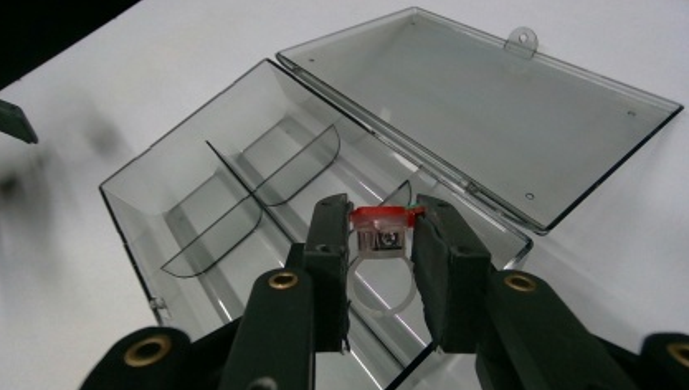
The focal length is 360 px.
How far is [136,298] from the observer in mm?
210

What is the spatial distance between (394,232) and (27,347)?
250mm

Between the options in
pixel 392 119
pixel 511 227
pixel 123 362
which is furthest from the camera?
pixel 392 119

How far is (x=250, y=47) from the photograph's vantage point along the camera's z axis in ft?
1.043

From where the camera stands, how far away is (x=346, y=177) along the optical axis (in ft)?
0.691

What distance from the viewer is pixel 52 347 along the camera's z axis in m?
0.208

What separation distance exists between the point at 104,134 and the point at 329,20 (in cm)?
21.8

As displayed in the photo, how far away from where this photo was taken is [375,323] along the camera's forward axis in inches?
6.40

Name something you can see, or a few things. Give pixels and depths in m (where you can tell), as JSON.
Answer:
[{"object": "clear lid", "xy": [481, 104]}, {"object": "open compartment box", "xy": [185, 172], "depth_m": 0.226}]

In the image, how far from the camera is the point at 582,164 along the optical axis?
0.177 meters

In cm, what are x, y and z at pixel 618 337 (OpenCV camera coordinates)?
(10.6, 5.5, 13.7)

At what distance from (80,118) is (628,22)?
44.0 centimetres

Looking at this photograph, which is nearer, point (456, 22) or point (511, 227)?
point (511, 227)

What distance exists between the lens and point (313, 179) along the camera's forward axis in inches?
8.52

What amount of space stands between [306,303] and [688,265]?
166mm

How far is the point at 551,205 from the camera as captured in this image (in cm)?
17.1

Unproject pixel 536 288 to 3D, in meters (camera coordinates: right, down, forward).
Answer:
(0.035, 0.017, 0.065)

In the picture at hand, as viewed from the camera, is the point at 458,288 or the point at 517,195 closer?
the point at 458,288
